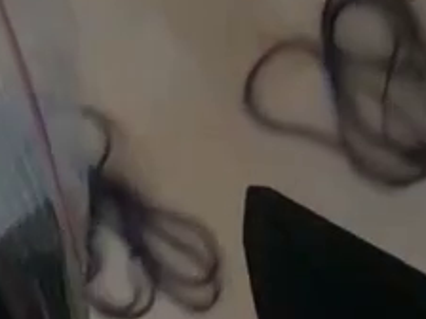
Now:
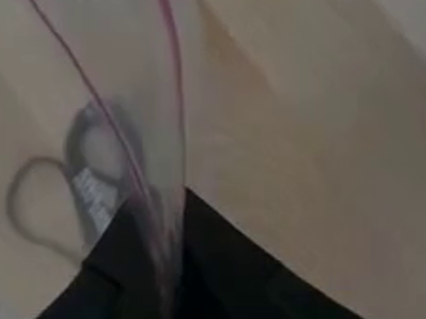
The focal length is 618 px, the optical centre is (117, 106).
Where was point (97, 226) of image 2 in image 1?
[359, 110]
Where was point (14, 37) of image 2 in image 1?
out of view
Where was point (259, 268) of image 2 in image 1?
on the gripper
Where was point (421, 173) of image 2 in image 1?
out of view
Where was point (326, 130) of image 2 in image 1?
out of view
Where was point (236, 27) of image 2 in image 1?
out of view
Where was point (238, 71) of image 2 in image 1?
out of view
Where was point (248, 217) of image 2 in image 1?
out of view
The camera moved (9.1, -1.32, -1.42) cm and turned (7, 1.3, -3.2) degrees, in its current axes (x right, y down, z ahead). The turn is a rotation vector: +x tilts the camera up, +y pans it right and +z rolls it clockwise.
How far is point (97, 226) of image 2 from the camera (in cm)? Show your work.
Match in image 1: (359, 110)
Lens distortion: small
Corrected for the turn = (359, 110) rotated by (-7, -1.3, 3.2) degrees = (342, 199)
Disparity in x = 342 − 97 = 245 px
Pixels from centre = 342 − 117 = 225 px
Depth = (focal length × move right − pixels from centre × move ahead) / disparity = (618 × 9.1 − 225 × (-1.42)) / 245 = (5623.8 − (-319.5)) / 245 = 5943.3 / 245 = 24.3 cm
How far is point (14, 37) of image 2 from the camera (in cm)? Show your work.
Match in image 1: out of view, so can't triangulate
Depth ≈ 25.5 cm
